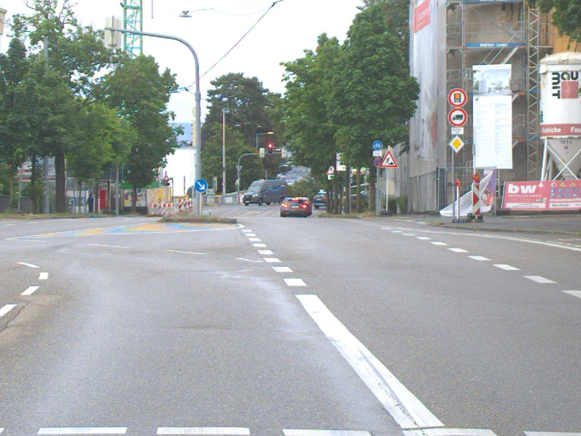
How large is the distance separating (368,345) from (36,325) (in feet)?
11.5

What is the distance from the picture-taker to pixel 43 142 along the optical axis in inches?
3053

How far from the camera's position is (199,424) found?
10.2 meters

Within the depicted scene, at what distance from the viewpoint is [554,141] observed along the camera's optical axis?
76652 millimetres

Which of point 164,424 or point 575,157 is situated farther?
point 575,157

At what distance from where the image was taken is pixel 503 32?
77.2 m

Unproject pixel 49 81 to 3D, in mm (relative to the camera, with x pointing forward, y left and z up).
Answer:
(77566, 10897, 6097)

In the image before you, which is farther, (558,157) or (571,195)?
(558,157)

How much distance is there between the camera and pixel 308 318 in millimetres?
17553

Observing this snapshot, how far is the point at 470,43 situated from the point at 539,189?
11.3 metres

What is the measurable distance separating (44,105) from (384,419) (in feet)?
225

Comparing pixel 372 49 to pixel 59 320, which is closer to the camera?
pixel 59 320

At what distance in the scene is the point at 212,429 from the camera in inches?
392

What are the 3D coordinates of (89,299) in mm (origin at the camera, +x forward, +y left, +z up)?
(19710, 2294, -924)

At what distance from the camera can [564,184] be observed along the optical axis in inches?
2794

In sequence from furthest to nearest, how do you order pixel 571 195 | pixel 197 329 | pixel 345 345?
pixel 571 195 → pixel 197 329 → pixel 345 345

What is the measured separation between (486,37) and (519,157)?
812 cm

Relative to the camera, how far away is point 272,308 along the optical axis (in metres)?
18.9

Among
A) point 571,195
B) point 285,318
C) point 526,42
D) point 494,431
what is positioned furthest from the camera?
point 526,42

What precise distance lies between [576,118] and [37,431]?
6276 centimetres

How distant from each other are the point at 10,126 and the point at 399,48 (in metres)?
17.7

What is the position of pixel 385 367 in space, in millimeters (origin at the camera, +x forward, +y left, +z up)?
(13229, -721, -1134)

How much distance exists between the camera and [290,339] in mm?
15293
